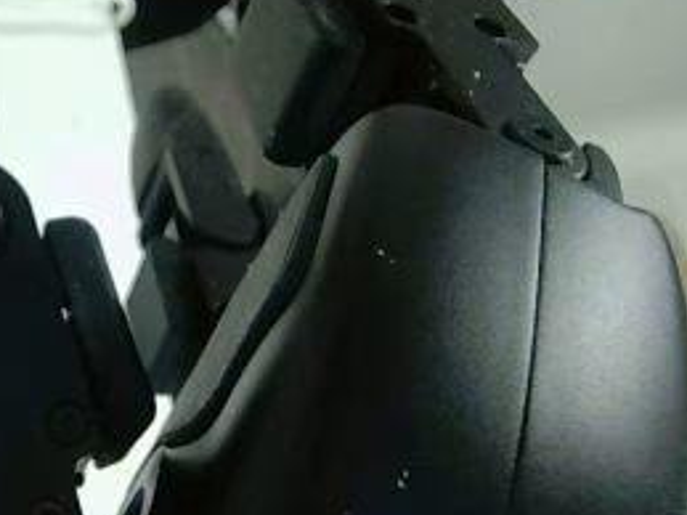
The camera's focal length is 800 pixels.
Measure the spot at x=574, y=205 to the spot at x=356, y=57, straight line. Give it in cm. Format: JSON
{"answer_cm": 3.4}
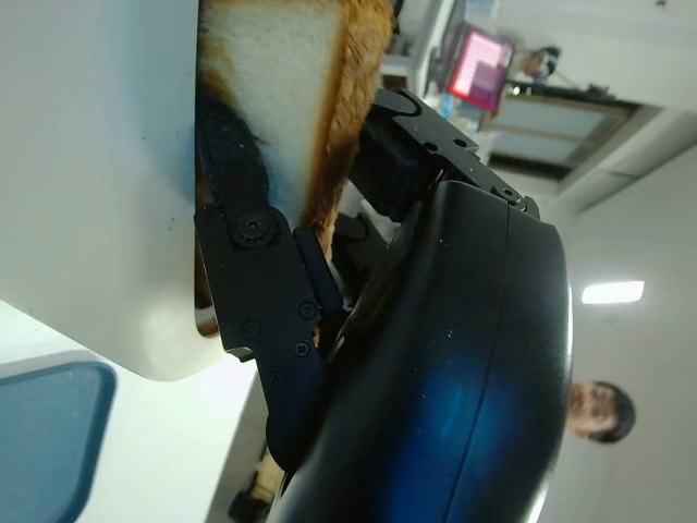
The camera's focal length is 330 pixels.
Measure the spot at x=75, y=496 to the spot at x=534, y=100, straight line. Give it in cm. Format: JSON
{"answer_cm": 356.4}
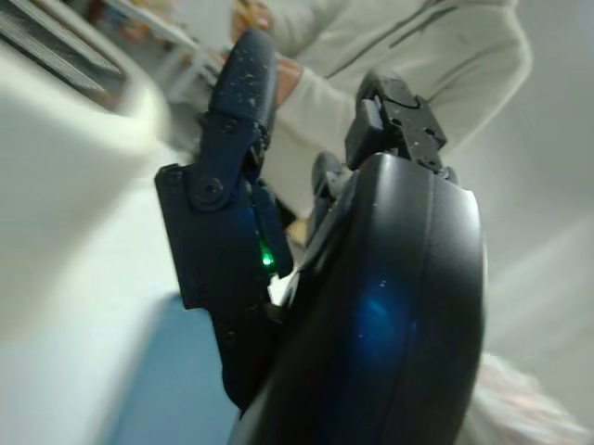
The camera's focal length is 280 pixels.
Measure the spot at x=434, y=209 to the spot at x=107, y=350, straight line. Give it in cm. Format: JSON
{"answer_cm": 23.5}
